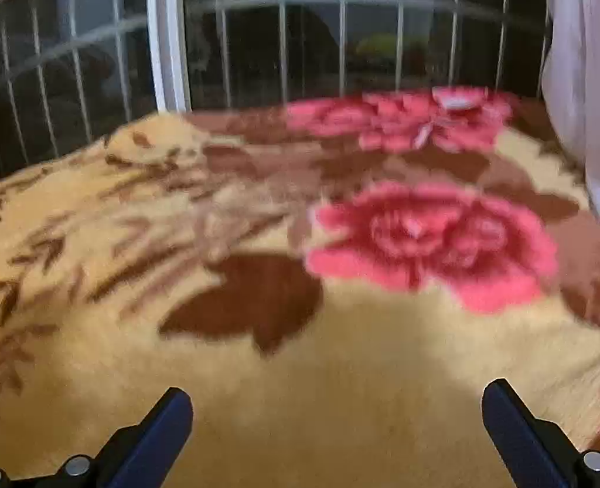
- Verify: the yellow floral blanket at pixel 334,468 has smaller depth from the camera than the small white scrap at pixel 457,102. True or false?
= true
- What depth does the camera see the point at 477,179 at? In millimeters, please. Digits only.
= 349
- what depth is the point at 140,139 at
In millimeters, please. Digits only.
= 501
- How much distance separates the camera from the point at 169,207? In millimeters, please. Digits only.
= 326
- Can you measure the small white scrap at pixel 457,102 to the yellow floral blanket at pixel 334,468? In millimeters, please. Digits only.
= 563
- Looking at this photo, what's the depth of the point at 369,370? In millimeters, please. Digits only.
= 171
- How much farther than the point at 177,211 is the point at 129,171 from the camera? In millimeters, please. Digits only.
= 99
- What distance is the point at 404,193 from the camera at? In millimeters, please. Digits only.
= 320
